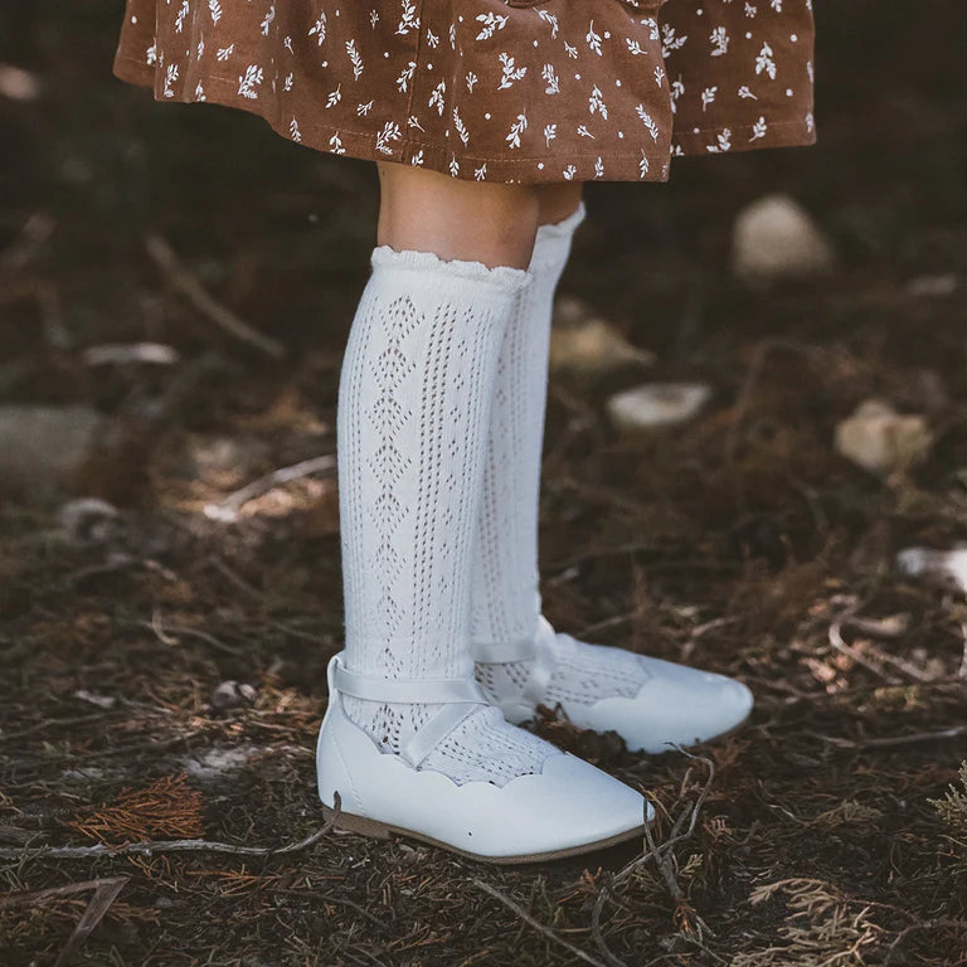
the white mary jane shoe @ (x=467, y=806) width across ... 7.7 centimetres.
measured distance the shoe sole @ (x=499, y=860) to the pointelle knit sock @ (x=421, y=495) ... 18.0 centimetres.
the pointelle knit sock @ (x=421, y=495) grip opening ... 6.8 centimetres.
the white mary jane shoe @ (x=467, y=806) size along longest axis ... 16.2 centimetres.
the shoe sole @ (x=499, y=860) long side ... 16.0 centimetres.
